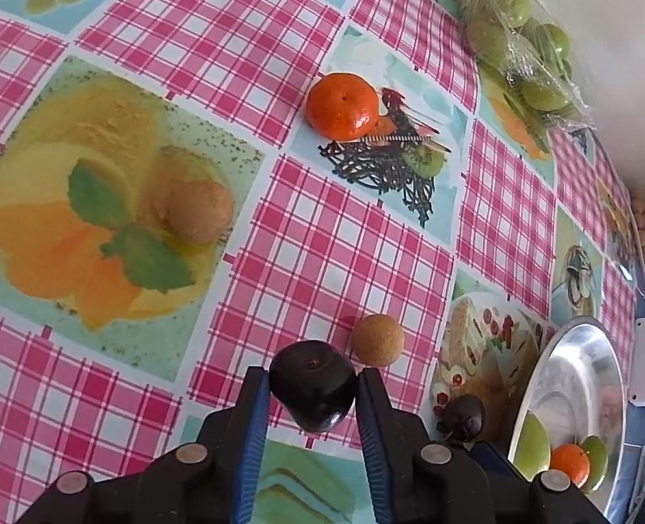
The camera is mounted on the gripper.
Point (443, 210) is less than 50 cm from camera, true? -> yep
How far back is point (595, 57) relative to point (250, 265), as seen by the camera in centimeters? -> Something like 18.9 cm.
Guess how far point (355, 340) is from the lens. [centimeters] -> 18.0 cm.
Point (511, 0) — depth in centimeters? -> Its depth is about 26.3 cm.
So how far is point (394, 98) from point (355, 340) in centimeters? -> They're about 16.2 cm apart.
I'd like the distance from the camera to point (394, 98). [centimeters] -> It's roughly 24.6 cm from the lens.
